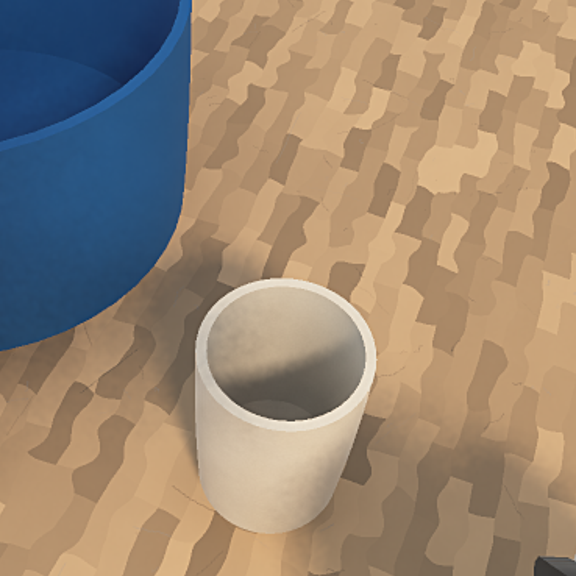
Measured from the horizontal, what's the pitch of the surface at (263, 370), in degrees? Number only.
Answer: 88
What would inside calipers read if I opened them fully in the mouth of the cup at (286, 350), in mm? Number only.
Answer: 49
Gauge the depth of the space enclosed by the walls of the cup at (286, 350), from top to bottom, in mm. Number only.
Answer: 68
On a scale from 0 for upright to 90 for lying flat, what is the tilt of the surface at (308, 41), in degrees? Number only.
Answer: 90
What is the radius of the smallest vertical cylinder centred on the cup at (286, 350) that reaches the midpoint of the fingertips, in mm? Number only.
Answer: 114
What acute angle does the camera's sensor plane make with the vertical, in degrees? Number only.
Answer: 52
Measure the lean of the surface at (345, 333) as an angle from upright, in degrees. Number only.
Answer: 0
